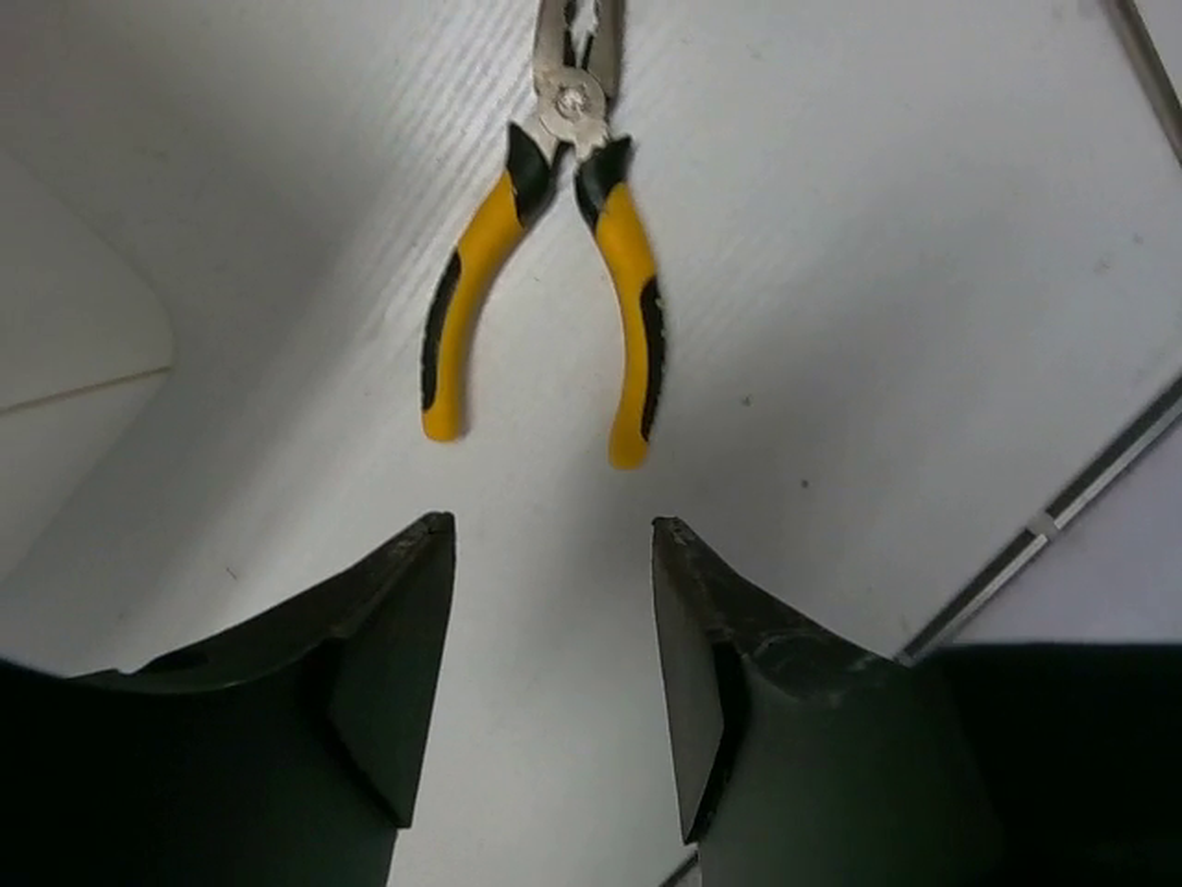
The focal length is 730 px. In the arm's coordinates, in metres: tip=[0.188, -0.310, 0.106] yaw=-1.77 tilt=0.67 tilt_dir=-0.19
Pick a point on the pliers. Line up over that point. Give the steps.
Pliers: at (577, 91)
Spot straight below the gripper: (565, 443)
Error right in the picture ≈ 0.005 m
Error up in the picture ≈ 0.104 m
Picture right, in the arm's axes = (cos(yaw), sin(yaw)) = (cos(-1.77), sin(-1.77)) = (-0.198, -0.980)
Picture up, in the arm's axes = (-sin(yaw), cos(yaw)) = (0.980, -0.198)
Move = error right · picture right + error up · picture up = 0.005 · (-0.198, -0.980) + 0.104 · (0.980, -0.198) = (0.101, -0.025) m
Goal = tip + move = (0.188, -0.310) + (0.101, -0.025) = (0.289, -0.335) m
Length of the move = √(0.101² + (-0.025)²) = 0.104 m
Lined up before moving (within 0.02 m)? 0.104 ≥ 0.02, so no
